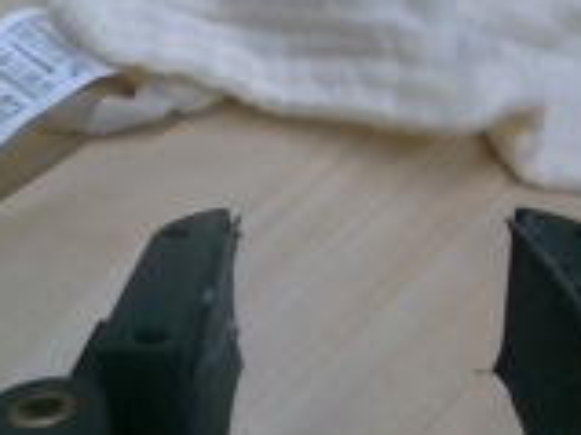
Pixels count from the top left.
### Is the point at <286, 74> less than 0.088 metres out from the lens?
no

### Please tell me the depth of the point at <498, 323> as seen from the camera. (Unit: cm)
18.5

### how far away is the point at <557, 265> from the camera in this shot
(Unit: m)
0.089

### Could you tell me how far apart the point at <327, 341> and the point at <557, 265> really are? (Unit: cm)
9.0

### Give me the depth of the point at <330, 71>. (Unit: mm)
211

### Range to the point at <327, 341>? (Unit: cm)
17.4

